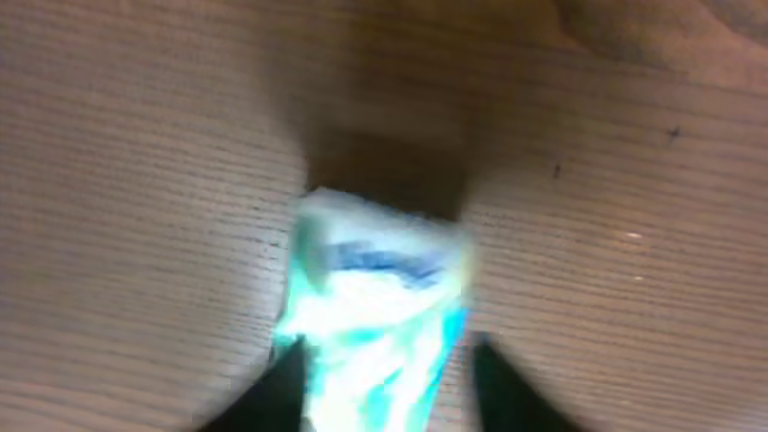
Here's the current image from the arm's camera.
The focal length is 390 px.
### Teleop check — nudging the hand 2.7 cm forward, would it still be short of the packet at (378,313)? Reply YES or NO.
NO

